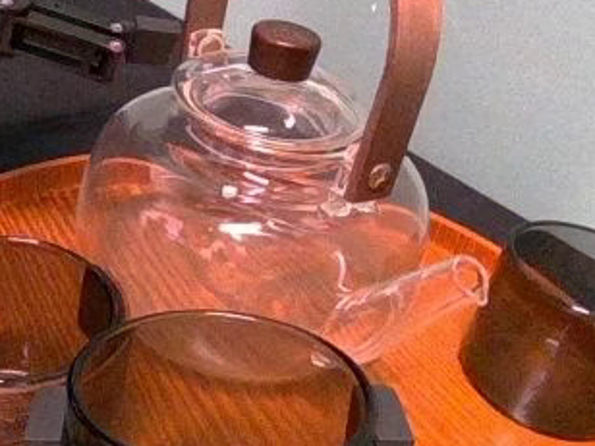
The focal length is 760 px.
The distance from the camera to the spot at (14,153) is 0.407 metres.
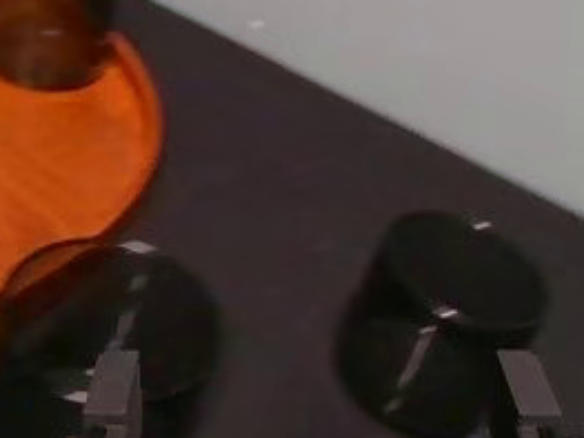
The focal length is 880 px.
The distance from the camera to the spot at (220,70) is 0.525 metres.
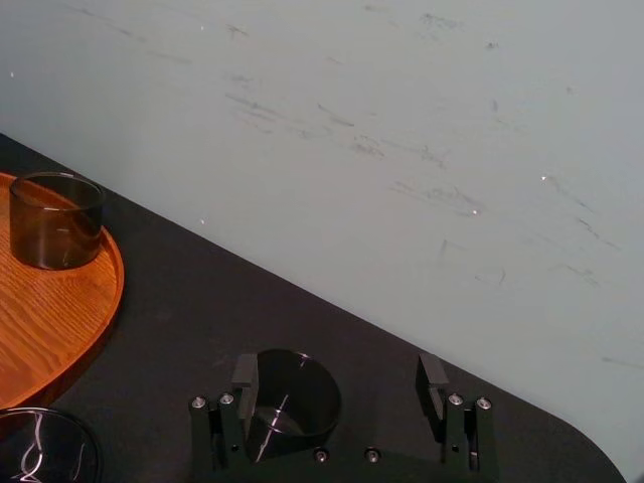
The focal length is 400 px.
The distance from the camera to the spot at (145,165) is 0.472 metres.
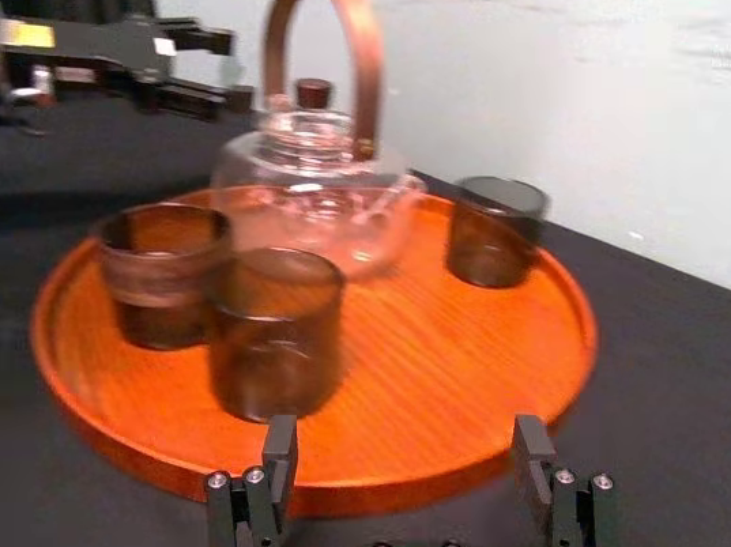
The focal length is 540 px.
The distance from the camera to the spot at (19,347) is 0.296 metres.
